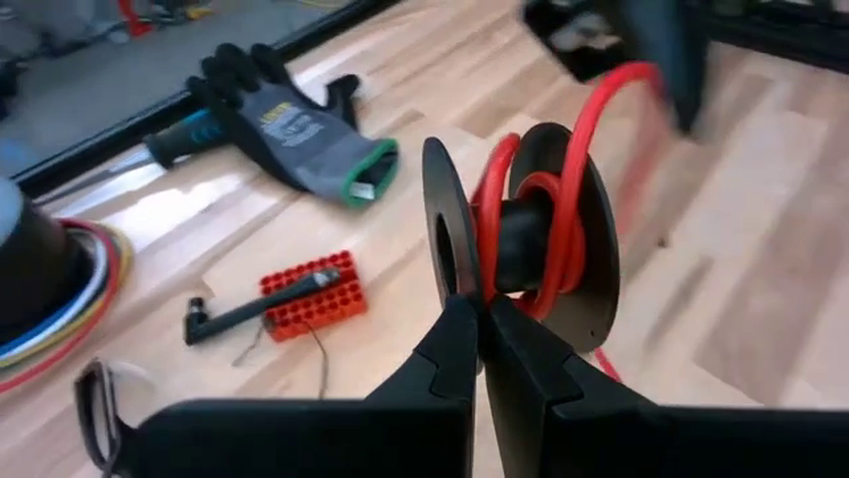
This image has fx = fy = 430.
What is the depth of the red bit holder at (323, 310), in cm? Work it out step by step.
True size ≈ 5.9 cm
Edge pixels: (270, 309), (358, 281)
Size in the image = √((358 − 270)² + (309 − 281)²) = 92 px
Depth = focal length × true size / size in the image = 430 × 5.9 / 92 = 27.6 cm
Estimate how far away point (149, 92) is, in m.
2.11
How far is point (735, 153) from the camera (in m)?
0.34
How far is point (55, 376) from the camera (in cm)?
27.4
